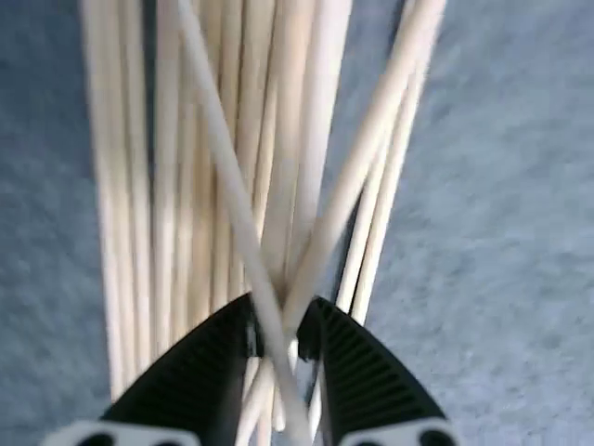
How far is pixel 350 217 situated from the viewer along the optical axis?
0.540ft

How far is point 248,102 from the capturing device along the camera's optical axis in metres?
0.136

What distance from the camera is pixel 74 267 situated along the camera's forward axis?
0.169 metres

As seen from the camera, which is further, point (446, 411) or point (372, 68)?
point (446, 411)

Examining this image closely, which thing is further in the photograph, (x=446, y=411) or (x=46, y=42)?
(x=446, y=411)

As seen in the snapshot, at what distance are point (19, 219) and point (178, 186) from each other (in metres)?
0.064

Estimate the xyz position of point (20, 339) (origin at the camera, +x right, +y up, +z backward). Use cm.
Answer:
(-12.4, -5.0, -18.0)

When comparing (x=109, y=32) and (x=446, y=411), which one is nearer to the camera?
(x=109, y=32)

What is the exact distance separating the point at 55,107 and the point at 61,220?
0.140 ft

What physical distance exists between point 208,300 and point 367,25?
120 millimetres

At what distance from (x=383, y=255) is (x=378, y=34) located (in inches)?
3.22

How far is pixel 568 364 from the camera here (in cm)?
19.0

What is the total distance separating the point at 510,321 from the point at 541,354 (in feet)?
0.080

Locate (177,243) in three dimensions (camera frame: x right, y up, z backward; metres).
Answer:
(-0.051, -0.008, -0.163)

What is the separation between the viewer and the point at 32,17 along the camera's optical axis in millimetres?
137

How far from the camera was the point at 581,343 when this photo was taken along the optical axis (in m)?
0.186

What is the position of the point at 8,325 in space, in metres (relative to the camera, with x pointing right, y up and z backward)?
(-0.127, -0.043, -0.177)

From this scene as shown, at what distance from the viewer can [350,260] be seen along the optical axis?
0.551 feet

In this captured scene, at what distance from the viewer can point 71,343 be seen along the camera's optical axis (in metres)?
0.181

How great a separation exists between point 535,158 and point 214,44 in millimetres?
122

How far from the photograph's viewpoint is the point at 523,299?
0.178 metres
